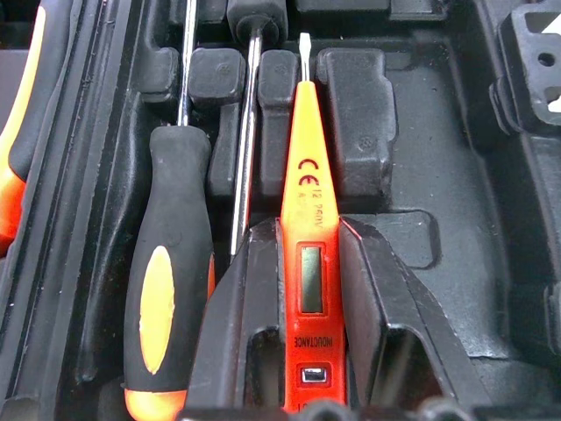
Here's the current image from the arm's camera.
Q: What's the 3D distance the surface at [401, 271] to the surface at [280, 134] (inches)? A rough figure will do.
A: 2 in
Q: Estimate how far from the lens the slim orange tester screwdriver at [303, 174] is. Give it in inches. A rough figure will do.
A: 4 in
Q: Quick one: depth of the surface at [349, 136] (inches)? A rough figure will do.
A: 4 in
